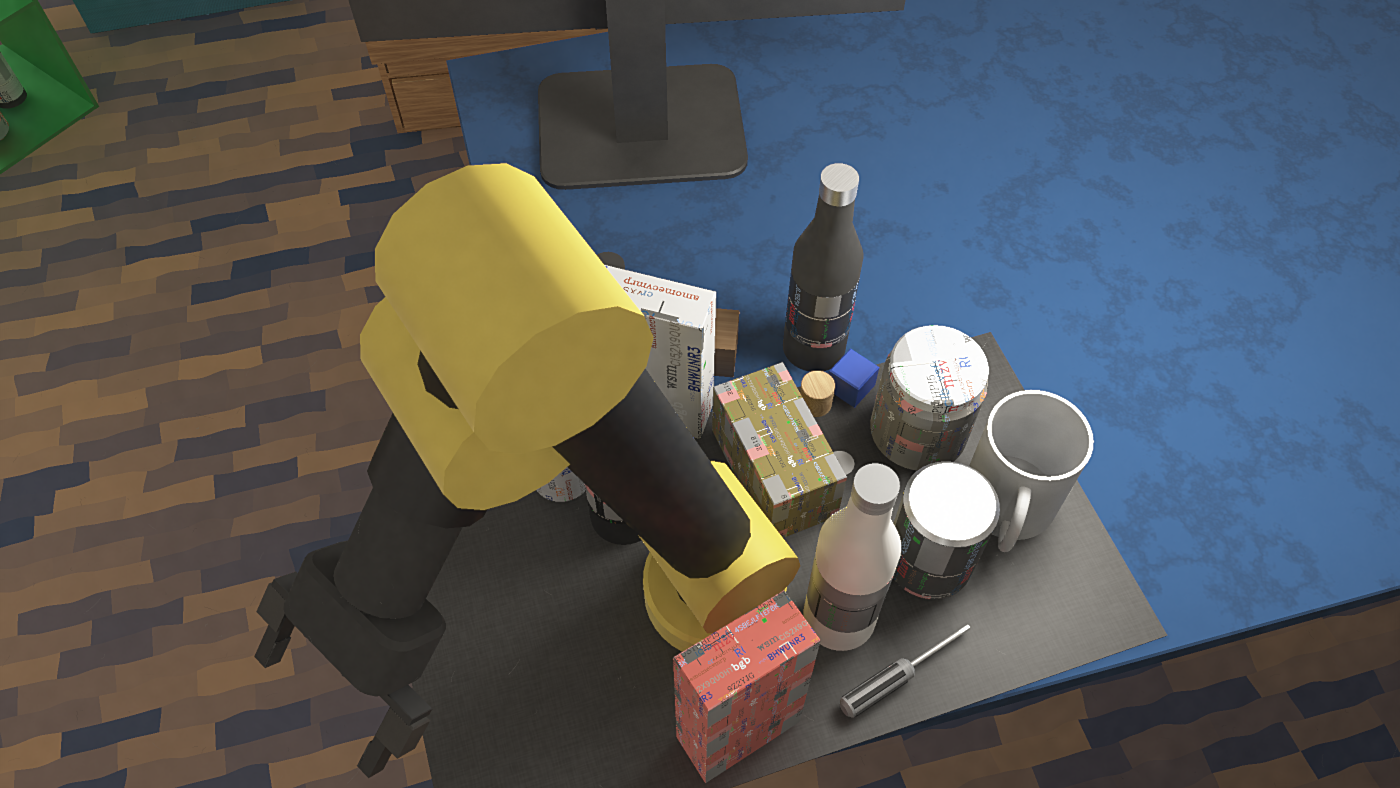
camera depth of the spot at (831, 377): 104.2 centimetres.
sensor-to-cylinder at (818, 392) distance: 103.3 centimetres.
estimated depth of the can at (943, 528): 87.5 centimetres.
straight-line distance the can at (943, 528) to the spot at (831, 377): 21.4 centimetres.
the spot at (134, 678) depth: 167.4 centimetres.
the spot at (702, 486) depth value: 71.8 centimetres.
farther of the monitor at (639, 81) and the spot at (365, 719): The spot at (365, 719).
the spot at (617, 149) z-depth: 122.6 centimetres.
